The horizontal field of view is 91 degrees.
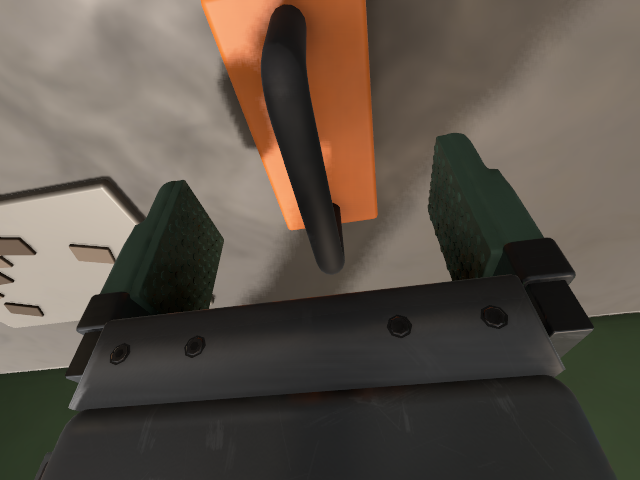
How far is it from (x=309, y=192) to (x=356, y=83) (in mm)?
58

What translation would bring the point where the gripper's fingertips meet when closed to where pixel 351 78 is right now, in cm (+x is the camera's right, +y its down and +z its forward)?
(1.6, -5.1, 0.4)

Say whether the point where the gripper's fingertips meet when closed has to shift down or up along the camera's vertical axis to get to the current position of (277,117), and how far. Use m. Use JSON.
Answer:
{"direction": "up", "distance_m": 0.018}

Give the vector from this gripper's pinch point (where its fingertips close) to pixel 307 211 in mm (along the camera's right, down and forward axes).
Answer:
(-2, 7, -7)

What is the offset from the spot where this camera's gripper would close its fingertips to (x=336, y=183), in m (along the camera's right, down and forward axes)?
(0.012, -0.014, 0.048)

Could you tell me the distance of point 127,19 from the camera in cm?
12.8

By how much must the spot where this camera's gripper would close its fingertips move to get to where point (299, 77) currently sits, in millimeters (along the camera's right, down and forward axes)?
(-3, -28, -40)

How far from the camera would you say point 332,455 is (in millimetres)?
50

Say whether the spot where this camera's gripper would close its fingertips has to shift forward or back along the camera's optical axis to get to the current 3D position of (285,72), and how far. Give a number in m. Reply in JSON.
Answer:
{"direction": "back", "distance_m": 0.042}

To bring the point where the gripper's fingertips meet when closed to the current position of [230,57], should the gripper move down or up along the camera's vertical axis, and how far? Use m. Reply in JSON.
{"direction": "up", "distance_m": 0.055}

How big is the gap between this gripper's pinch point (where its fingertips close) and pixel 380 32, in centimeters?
7.6

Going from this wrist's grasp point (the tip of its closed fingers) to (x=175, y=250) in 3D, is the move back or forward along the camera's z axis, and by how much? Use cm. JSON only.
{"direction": "back", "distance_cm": 2.1}

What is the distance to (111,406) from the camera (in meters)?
0.063

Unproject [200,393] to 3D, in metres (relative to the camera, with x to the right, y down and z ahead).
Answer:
(-0.023, 0.030, 0.061)

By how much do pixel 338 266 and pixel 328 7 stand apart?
10.6 centimetres

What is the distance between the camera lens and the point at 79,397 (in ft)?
0.212

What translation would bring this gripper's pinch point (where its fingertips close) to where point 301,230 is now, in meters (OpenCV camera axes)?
(-0.011, 0.012, 0.099)

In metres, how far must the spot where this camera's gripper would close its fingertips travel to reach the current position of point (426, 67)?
0.082

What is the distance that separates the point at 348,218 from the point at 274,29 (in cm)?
12.0

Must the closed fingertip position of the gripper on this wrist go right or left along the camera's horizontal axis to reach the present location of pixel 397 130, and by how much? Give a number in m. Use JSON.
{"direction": "right", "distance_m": 0.044}
